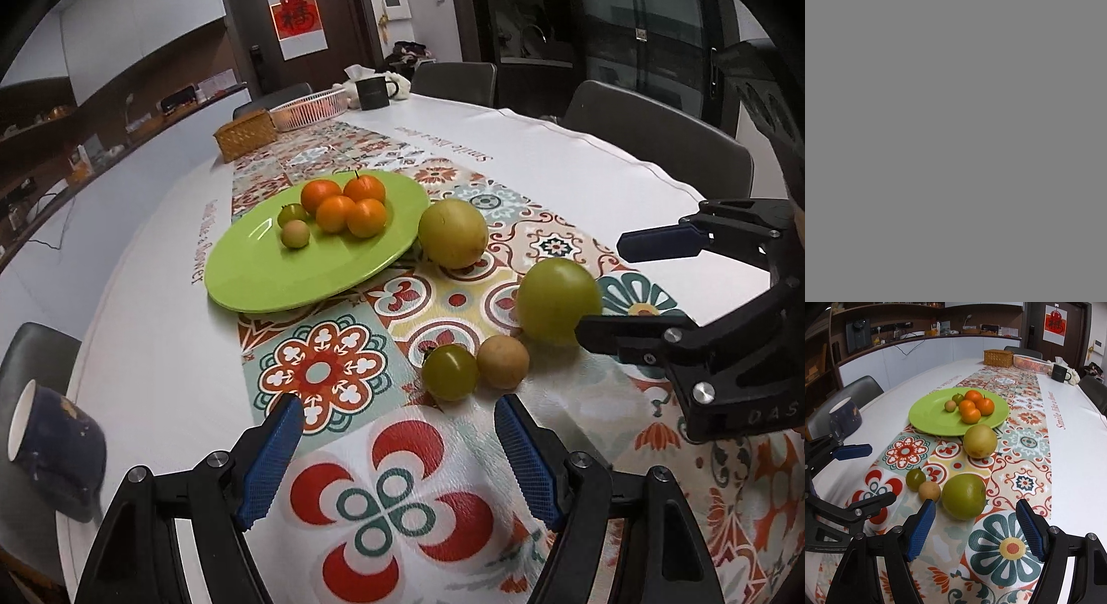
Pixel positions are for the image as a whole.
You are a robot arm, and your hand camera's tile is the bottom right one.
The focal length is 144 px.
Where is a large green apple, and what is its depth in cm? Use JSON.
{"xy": [964, 496], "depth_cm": 13.0}
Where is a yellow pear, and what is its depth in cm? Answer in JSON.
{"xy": [980, 441], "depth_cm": 18.9}
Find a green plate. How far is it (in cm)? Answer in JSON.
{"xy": [929, 418], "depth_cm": 28.4}
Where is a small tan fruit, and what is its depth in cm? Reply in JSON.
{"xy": [929, 491], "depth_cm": 15.5}
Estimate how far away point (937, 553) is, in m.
0.129
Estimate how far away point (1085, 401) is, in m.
0.466
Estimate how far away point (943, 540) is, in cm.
13.9
